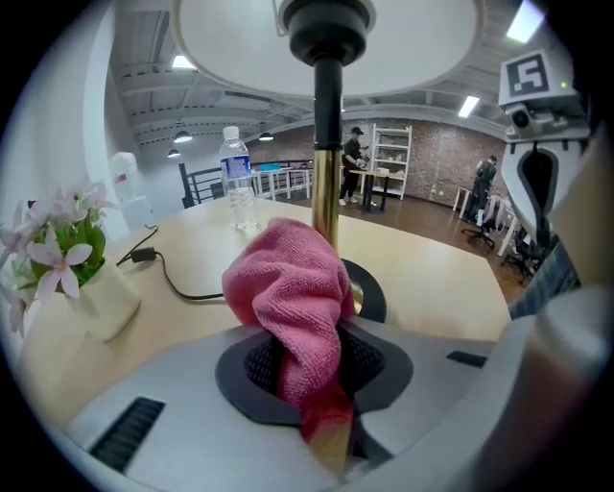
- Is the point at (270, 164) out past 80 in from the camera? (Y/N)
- Y.
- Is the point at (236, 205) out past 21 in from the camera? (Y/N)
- N.
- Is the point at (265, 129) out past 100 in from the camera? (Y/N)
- Y.
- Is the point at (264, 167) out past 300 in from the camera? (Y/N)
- N.
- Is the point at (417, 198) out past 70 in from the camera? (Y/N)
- Y.
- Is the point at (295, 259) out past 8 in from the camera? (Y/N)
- N.
